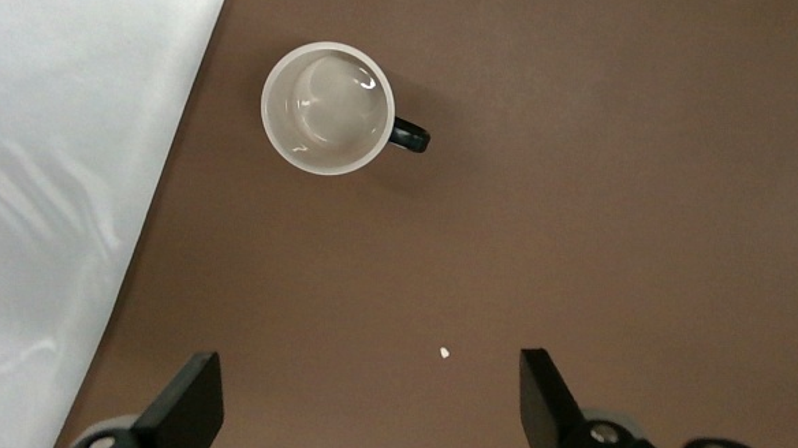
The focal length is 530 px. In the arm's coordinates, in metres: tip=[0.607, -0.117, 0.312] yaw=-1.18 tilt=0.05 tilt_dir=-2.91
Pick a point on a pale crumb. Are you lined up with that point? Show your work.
Pale crumb: at (443, 353)
Where the gripper would land: (393, 177)
Gap right in the picture ~ 0.046 m
Gap up in the picture ~ -0.170 m
Picture right, in the arm's axes = (cos(yaw), sin(yaw)) = (cos(-1.18), sin(-1.18)) = (0.381, -0.925)
Picture up, in the arm's axes = (-sin(yaw), cos(yaw)) = (0.925, 0.381)
Move = gap right * picture right + gap up * picture up = 0.046 * (0.381, -0.925) + (-0.170) * (0.925, 0.381) = (-0.140, -0.107) m
New position = tip + move = (0.607, -0.117) + (-0.140, -0.107) = (0.467, -0.224) m
Length of the move = sqrt((-0.140)**2 + (-0.107)**2) = 0.176 m
Lined up (within 0.02 m)? 0.176 >= 0.02, so no
